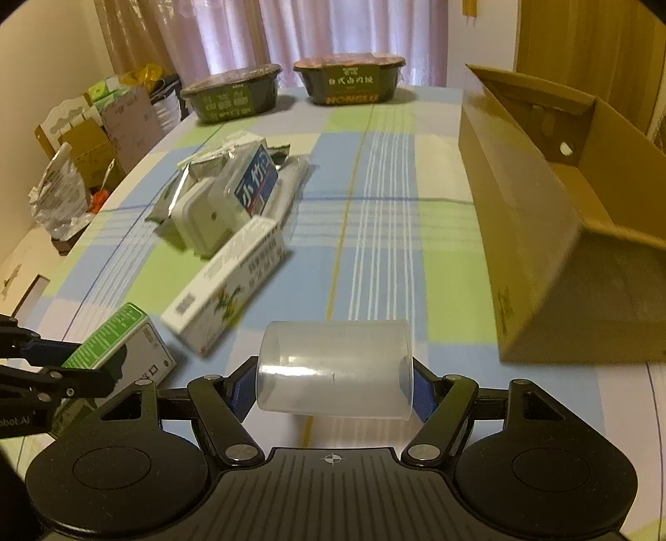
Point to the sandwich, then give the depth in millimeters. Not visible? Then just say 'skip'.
skip
Locate the open cardboard box with one point. Not visible? Then just say 'skip'.
column 541, row 217
Checking: how far is the tablecloth @ column 375, row 233 from my camera right now? A rough figure will do. Not visible? Then just say 'skip'.
The camera is 297 millimeters from the tablecloth @ column 375, row 233.
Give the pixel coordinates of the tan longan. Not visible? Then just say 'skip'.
skip
Say the depth of pixel column 335, row 387. A rough figure will do.
Looks like 120 millimeters.
